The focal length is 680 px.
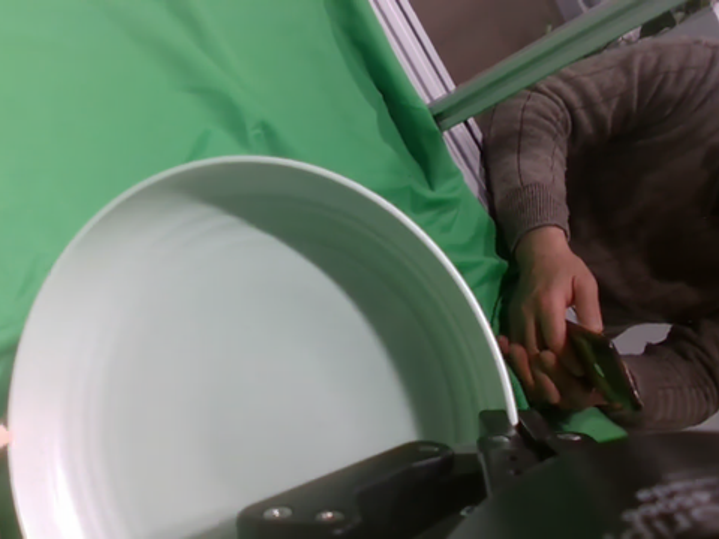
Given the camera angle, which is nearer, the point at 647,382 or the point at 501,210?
the point at 501,210

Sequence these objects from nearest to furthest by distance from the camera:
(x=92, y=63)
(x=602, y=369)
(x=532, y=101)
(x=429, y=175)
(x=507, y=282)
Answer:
1. (x=92, y=63)
2. (x=602, y=369)
3. (x=429, y=175)
4. (x=507, y=282)
5. (x=532, y=101)

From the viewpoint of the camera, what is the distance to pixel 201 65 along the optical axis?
1.738 ft

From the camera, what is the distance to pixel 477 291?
0.726m

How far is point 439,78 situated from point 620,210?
1.153 ft

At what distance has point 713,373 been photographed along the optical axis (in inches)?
35.37

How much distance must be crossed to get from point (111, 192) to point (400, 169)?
31.2 cm

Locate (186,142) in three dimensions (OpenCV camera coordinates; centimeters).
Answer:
(-12.6, -9.2, 50.3)

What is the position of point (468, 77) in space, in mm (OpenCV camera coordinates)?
(319, -564, 1976)

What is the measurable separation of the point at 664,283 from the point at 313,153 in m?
0.615

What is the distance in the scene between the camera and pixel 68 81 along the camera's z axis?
0.452 m

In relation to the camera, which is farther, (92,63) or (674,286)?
(674,286)

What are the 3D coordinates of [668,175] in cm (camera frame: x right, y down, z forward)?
(42.1, -12.7, 90.5)

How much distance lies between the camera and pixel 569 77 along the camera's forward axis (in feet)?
2.833

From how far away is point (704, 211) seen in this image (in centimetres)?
89.1

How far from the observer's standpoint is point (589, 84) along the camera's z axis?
86.4 cm

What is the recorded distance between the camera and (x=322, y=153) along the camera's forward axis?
0.606 m

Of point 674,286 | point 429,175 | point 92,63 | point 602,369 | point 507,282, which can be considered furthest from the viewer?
point 674,286

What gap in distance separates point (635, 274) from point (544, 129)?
11.91 inches

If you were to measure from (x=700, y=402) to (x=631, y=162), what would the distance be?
13.29 inches

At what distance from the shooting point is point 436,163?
0.713 m

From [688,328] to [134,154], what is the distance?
2.645 ft

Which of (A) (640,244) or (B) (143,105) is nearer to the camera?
(B) (143,105)
